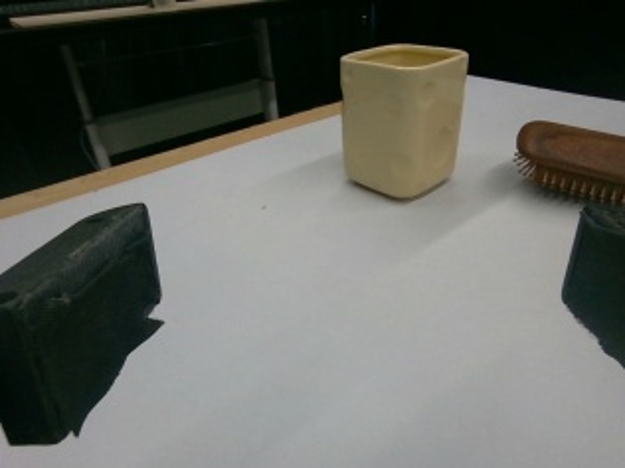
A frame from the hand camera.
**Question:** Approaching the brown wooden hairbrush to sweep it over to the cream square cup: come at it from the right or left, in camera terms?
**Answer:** Right

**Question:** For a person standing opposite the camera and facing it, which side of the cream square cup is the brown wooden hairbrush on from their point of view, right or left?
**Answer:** Left

